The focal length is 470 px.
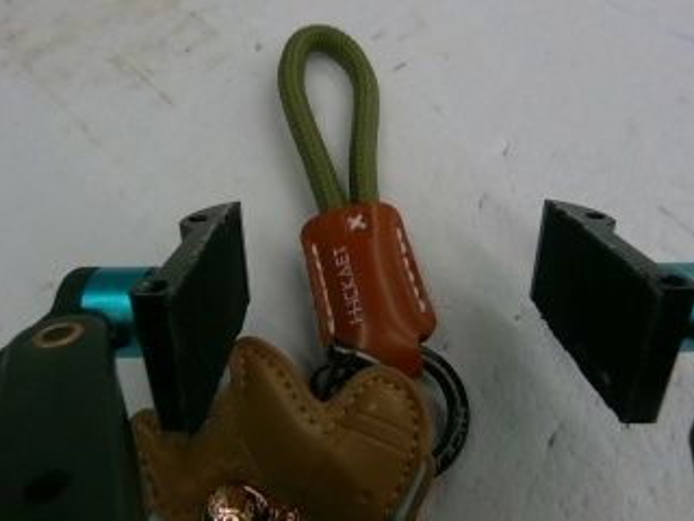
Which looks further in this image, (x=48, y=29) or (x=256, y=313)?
(x=48, y=29)

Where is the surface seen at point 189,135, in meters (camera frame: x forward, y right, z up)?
(0.131, -0.044, 0.035)

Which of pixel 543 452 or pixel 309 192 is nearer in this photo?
pixel 543 452

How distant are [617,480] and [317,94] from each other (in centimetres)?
12.1

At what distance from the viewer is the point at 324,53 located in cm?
14.5

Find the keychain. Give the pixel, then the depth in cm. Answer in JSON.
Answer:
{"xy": [361, 270], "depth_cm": 9.9}

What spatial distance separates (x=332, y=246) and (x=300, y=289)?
0.02 m

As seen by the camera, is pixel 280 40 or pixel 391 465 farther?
pixel 280 40

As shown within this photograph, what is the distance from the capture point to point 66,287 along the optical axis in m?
0.07

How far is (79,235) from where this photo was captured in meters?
0.12

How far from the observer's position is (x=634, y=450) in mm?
96

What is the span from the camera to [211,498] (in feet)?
0.28

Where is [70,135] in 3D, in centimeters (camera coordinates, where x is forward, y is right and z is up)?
(13.1, -7.7, 3.5)

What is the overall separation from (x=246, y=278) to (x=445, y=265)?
0.157 feet

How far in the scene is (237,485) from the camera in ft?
0.28

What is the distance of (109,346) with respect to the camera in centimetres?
6.2

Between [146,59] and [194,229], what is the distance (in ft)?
0.29

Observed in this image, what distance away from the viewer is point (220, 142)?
0.427 feet
